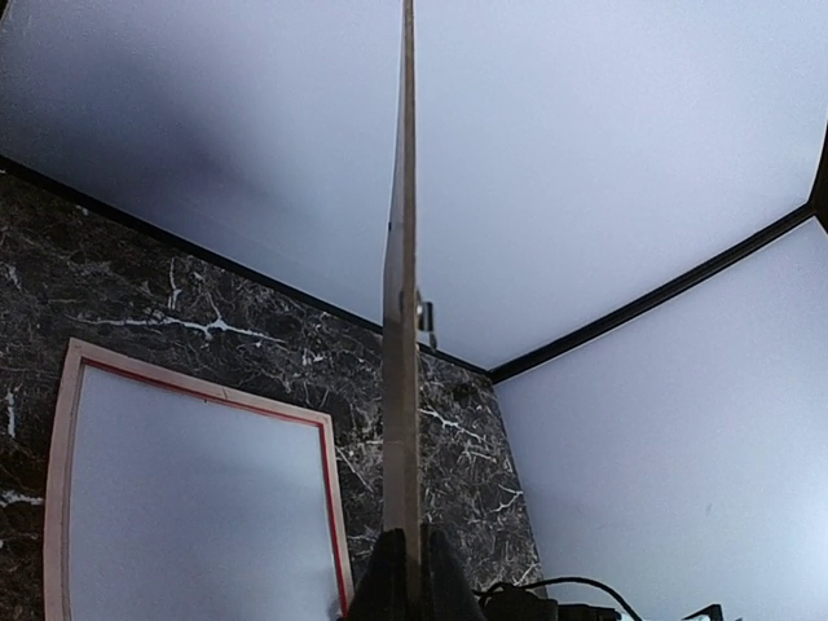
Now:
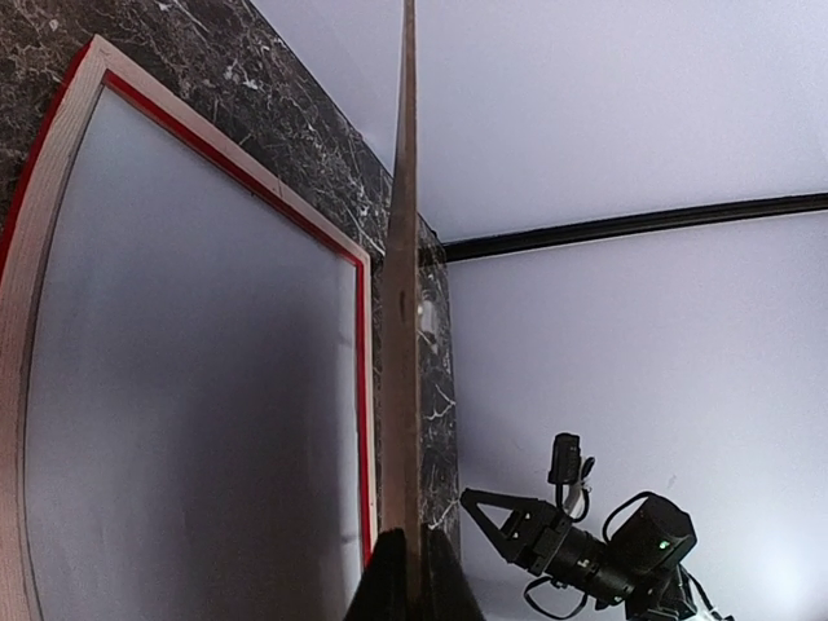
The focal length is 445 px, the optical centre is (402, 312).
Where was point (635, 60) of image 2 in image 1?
[561, 228]
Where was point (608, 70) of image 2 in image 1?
[545, 242]
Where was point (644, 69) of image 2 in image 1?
[571, 229]
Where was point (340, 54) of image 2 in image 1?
[364, 301]
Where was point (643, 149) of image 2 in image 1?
[605, 267]
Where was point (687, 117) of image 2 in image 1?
[625, 235]
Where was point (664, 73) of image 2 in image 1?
[587, 224]
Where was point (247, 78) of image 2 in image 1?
[315, 355]
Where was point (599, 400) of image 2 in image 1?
[635, 460]
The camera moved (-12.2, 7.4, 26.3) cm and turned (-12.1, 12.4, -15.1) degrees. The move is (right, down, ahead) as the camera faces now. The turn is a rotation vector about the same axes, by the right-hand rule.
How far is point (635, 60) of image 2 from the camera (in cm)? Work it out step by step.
In image 1: (561, 228)
Lens distortion: too large to triangulate
Depth ≈ 41.9 cm
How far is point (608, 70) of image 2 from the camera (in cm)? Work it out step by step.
In image 1: (545, 242)
Lens distortion: too large to triangulate
Depth ≈ 44.0 cm
